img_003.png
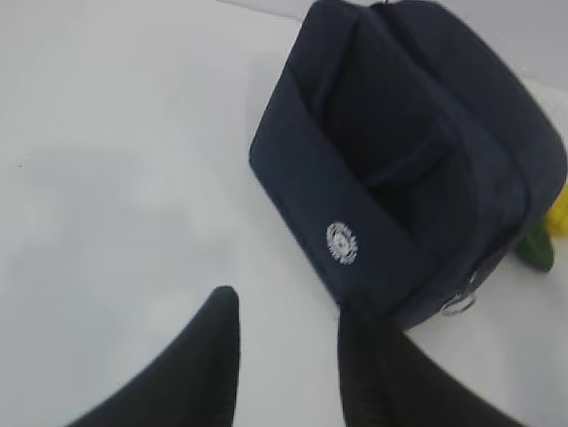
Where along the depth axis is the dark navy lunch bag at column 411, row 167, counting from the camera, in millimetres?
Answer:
The dark navy lunch bag at column 411, row 167 sits about 310 millimeters away.
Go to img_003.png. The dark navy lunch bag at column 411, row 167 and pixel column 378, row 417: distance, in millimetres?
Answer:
I'd say 246 millimeters.
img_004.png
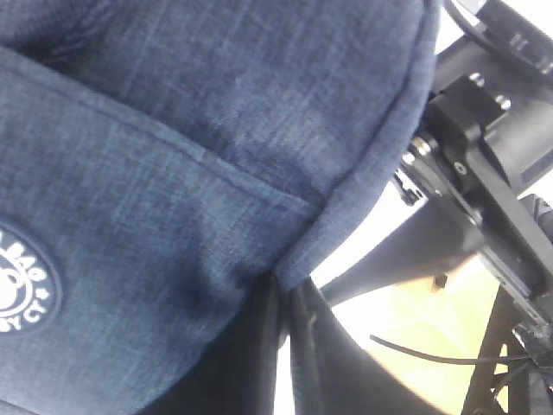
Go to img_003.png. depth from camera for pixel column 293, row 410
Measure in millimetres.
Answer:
The camera is 336 millimeters from pixel column 293, row 410.
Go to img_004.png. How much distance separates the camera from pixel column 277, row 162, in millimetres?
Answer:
The camera is 101 millimeters from pixel column 277, row 162.
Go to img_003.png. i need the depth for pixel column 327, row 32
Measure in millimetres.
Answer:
347 millimeters from the camera.
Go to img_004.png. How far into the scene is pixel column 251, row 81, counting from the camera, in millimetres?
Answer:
Approximately 95 millimeters.
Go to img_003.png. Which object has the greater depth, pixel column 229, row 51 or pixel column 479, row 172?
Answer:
Pixel column 229, row 51, it's more distant.
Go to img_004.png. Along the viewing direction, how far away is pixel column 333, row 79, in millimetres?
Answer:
Somewhere near 97 millimeters.
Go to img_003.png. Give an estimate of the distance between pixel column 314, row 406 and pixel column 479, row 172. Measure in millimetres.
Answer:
About 187 millimeters.
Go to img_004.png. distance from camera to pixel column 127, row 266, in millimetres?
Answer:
Roughly 109 millimeters from the viewpoint.
